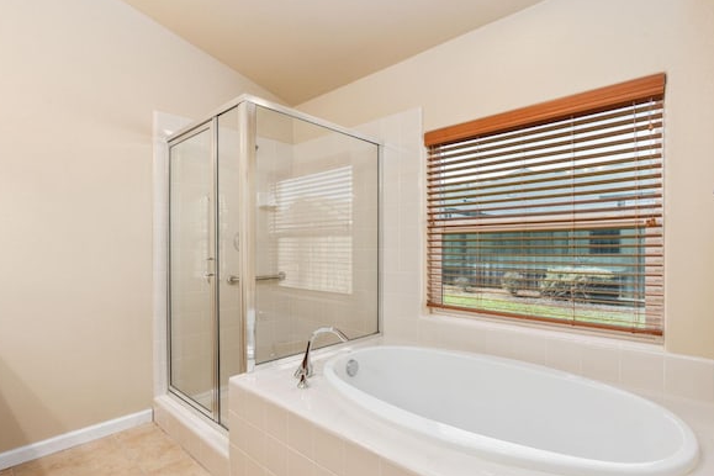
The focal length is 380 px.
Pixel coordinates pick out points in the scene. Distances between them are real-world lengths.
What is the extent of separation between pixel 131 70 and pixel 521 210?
2.57m

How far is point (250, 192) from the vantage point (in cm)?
197

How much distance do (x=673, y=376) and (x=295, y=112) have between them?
7.10 ft

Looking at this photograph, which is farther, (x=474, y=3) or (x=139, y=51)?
(x=139, y=51)

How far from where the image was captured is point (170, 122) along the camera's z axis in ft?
8.77

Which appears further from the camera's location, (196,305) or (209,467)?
(196,305)

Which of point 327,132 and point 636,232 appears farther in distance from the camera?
point 327,132

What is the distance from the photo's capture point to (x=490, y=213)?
221 centimetres

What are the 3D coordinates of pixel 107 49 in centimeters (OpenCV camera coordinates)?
(-156, -117, 243)

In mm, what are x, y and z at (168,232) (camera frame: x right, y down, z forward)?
(-1300, -37, 2643)

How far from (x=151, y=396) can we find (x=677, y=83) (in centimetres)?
335

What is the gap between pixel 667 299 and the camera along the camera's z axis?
5.28 feet

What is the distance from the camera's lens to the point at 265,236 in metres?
2.06

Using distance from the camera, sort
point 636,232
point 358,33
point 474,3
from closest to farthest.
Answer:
1. point 636,232
2. point 474,3
3. point 358,33

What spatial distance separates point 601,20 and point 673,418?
1.70m

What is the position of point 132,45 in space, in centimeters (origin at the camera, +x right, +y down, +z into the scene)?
(-146, -125, 252)

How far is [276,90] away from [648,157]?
2.62 m

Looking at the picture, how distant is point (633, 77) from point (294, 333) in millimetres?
2076

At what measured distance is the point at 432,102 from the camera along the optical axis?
2440mm

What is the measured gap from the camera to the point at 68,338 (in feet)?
7.36

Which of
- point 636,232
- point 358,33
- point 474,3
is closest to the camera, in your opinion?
point 636,232

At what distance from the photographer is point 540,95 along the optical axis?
198 centimetres

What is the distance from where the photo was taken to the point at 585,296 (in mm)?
1866
